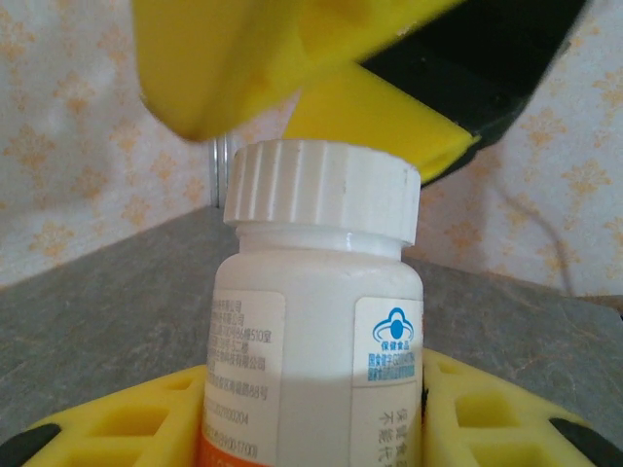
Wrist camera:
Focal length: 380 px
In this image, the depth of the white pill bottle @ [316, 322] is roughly 6.5cm.
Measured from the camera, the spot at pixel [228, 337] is 7.0cm away.
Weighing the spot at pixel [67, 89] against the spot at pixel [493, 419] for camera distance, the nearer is the spot at pixel [493, 419].
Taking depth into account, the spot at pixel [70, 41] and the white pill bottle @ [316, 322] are 57.7cm apart.
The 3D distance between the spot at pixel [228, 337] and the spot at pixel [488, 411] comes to 5.0cm.
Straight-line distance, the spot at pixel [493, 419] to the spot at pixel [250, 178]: 6.3cm.
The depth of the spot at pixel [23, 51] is 43.9cm.
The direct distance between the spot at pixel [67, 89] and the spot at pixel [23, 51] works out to 6.2cm.
